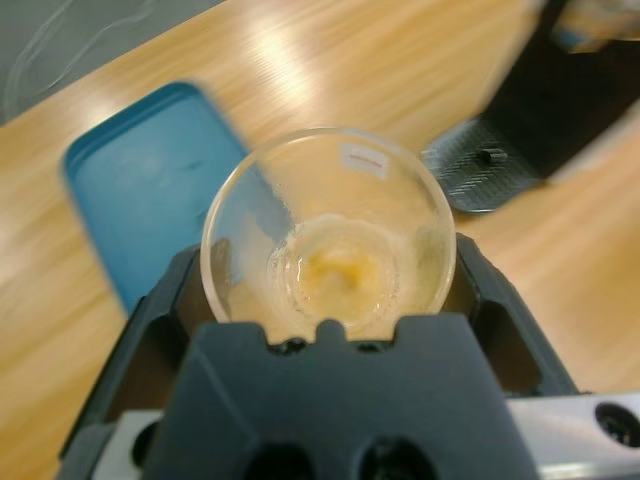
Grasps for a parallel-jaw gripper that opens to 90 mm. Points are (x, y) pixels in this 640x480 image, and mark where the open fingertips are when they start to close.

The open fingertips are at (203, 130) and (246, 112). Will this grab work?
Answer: Yes

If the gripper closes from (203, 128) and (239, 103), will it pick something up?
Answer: Yes

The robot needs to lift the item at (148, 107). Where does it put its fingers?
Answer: [[70, 138], [101, 157]]

